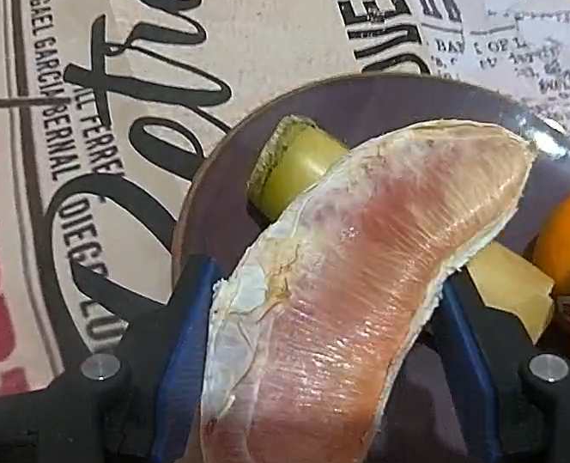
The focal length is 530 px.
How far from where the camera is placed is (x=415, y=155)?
0.114 meters

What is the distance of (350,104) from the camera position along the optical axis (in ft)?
0.692

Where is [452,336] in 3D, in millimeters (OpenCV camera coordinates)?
(31, 20, 94)

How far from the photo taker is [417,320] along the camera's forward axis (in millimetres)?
102

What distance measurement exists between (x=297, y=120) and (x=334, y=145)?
1.5 cm

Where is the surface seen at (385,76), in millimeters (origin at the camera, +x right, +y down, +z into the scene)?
(43, -67, 220)

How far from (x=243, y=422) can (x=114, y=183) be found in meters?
0.135

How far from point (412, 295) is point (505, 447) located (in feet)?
0.132

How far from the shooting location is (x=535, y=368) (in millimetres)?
75

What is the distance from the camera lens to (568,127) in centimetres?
24.4

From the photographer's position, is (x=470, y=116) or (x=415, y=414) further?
(x=470, y=116)

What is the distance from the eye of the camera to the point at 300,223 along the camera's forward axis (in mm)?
115

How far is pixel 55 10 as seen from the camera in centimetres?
26.6

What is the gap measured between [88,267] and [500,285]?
0.134 meters

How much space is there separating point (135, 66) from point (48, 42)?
0.055 metres

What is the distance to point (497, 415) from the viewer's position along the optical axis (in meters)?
0.072

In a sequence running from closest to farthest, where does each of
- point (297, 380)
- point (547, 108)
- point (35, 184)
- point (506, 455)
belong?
point (506, 455) → point (297, 380) → point (35, 184) → point (547, 108)

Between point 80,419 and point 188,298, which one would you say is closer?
point 80,419

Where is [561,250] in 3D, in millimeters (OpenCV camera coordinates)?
(91, 9, 160)

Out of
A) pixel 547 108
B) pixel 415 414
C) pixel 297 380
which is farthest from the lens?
pixel 547 108

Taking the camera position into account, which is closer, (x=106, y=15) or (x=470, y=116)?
(x=470, y=116)

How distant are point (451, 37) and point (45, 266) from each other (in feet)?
0.819

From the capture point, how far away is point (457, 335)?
0.301ft
